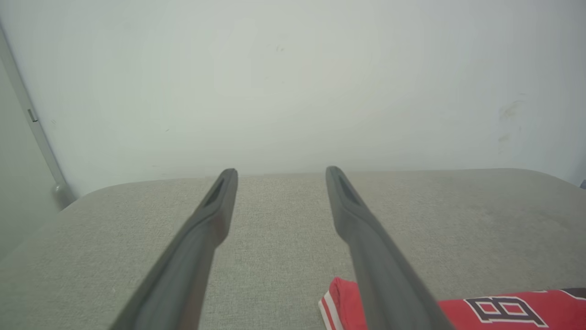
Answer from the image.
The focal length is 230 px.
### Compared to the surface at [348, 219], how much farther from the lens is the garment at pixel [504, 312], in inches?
5.2in.

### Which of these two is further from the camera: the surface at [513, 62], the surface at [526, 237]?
The surface at [513, 62].

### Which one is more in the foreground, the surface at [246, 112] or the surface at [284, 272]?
The surface at [284, 272].

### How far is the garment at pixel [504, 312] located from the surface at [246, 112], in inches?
23.8in.

